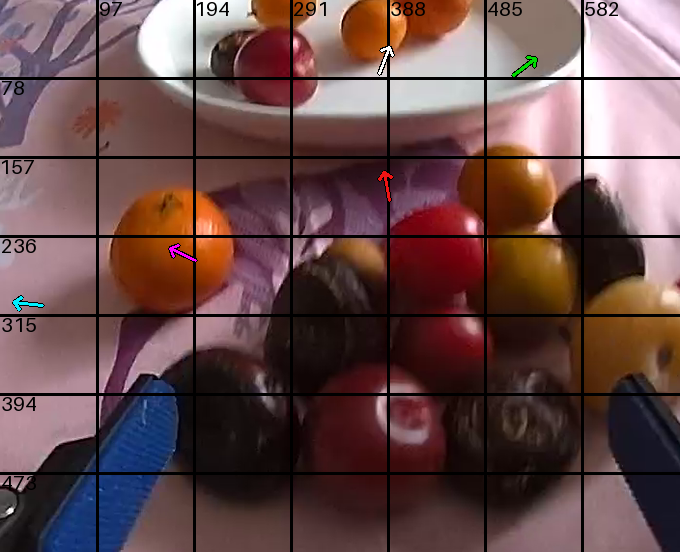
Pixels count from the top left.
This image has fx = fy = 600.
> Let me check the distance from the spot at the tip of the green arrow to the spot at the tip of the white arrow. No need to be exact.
8 cm
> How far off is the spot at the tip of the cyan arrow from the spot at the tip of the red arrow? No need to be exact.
17 cm
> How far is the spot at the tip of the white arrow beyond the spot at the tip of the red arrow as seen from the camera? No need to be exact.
5 cm
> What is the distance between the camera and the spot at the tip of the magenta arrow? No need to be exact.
20 cm
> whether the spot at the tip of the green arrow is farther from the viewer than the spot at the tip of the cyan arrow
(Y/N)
Y
